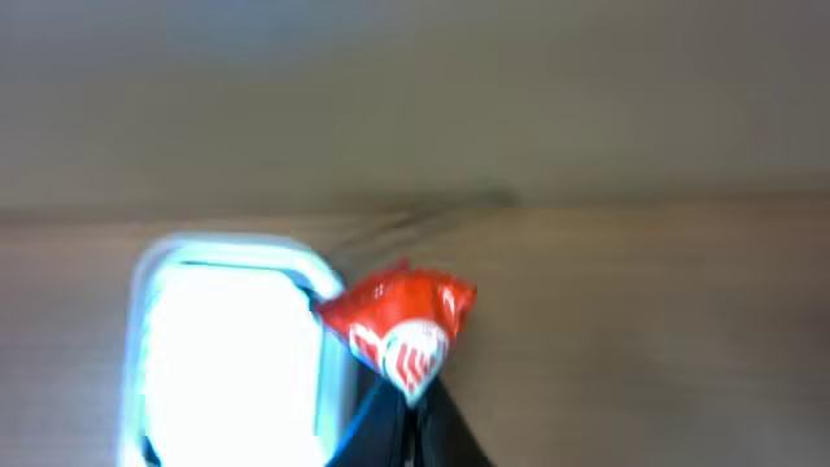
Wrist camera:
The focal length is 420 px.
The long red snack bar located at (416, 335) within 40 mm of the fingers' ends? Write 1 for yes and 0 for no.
1

